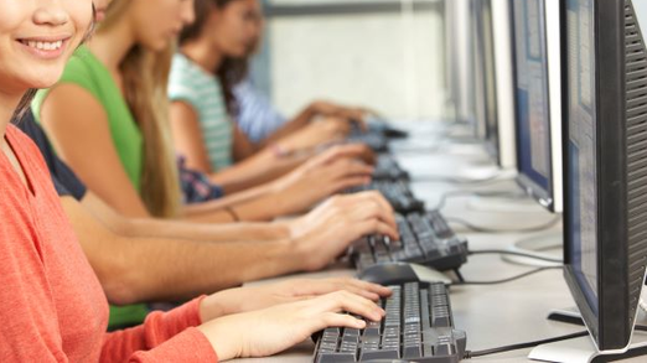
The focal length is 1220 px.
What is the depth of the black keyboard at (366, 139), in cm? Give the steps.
Edge pixels: (350, 134), (388, 150)
Physical size ~ 12.5 cm
Size in the image = sqrt((388 - 350)**2 + (150 - 134)**2) = 41 px
Distance = focal length * physical size / size in the image = 1220 * 12.5 / 41 = 372.0 cm
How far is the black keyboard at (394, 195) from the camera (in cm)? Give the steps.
Edge pixels: (376, 180), (422, 211)
Physical size ~ 10.7 cm
Size in the image = sqrt((422 - 376)**2 + (211 - 180)**2) = 55 px
Distance = focal length * physical size / size in the image = 1220 * 10.7 / 55 = 237.3 cm
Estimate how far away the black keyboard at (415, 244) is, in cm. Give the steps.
Edge pixels: (350, 250), (468, 253)
Physical size ~ 17.4 cm
Size in the image = sqrt((468 - 350)**2 + (253 - 250)**2) = 118 px
Distance = focal length * physical size / size in the image = 1220 * 17.4 / 118 = 179.9 cm
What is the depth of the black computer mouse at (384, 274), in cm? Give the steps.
Edge pixels: (357, 277), (414, 271)
Physical size ~ 7.4 cm
Size in the image = sqrt((414 - 357)**2 + (277 - 271)**2) = 57 px
Distance = focal length * physical size / size in the image = 1220 * 7.4 / 57 = 158.4 cm
